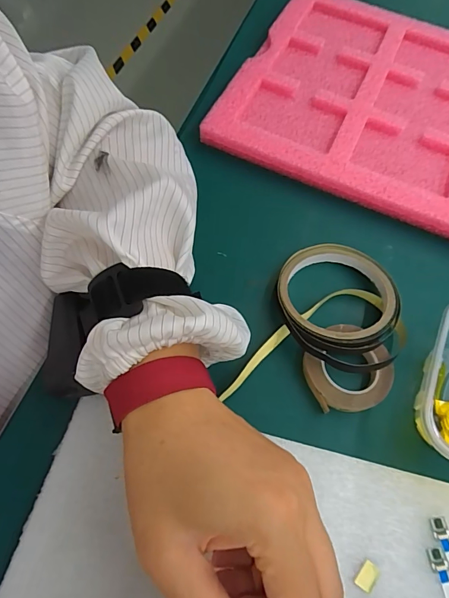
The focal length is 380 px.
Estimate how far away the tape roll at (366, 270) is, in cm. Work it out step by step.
Edge pixels: (277, 297), (400, 297)
Actual span ≈ 9.6 cm
Apparent span = 400 − 277 = 123 px
Distance from the camera = focal length × actual span / apparent span = 380 × 9.6 / 123 = 29.7 cm
